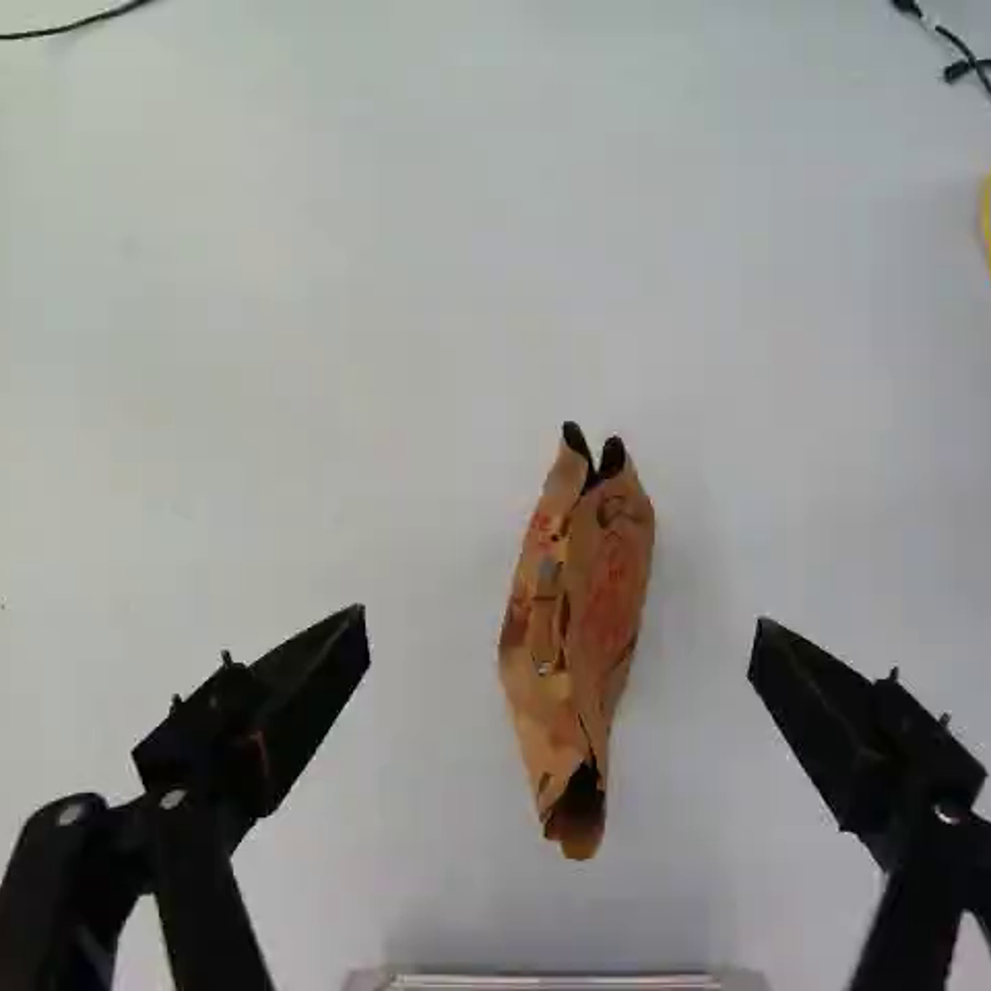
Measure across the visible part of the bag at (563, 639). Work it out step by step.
Real size ≈ 18.5 cm
Opposite edges: (500, 627), (632, 652)
Size in pixels = √((632 - 500)² + (652 - 627)²) = 134 px
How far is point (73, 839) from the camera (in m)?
0.093
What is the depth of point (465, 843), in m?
0.708
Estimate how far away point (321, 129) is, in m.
0.841
